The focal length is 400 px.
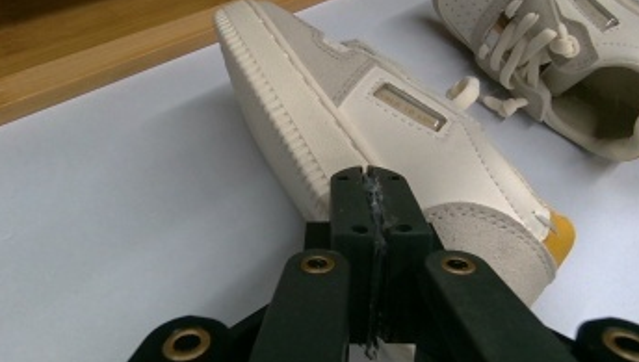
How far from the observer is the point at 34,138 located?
191 mm

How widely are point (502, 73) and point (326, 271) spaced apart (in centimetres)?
20.5

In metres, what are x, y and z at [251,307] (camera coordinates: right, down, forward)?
(-0.026, 0.049, 0.156)

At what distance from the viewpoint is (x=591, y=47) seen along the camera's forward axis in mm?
191

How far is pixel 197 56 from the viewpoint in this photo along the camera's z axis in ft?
0.779

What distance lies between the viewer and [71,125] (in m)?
0.198

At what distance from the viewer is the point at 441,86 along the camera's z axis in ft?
0.815

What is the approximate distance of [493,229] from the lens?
10.5 centimetres

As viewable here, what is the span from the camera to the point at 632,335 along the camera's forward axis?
5.6 cm

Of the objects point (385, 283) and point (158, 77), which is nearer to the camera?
point (385, 283)

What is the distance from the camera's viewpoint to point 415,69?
0.254 meters

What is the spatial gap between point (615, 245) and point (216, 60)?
23.4 centimetres

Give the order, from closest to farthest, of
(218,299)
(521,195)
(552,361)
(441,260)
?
(552,361) → (441,260) → (521,195) → (218,299)

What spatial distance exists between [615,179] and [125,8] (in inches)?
11.99

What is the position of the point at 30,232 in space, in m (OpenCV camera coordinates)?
(-0.116, 0.021, 0.164)

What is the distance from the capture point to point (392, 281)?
0.265 ft

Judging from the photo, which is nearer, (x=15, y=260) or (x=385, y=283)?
(x=385, y=283)

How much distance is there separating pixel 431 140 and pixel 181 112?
5.31 inches

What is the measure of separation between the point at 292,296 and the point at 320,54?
11.7 centimetres

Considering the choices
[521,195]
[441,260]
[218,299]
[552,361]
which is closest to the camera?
[552,361]

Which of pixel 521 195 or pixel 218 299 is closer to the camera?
pixel 521 195

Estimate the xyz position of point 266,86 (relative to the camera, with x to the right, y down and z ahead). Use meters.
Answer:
(-0.019, -0.034, 0.146)

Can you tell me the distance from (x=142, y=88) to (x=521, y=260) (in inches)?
7.83
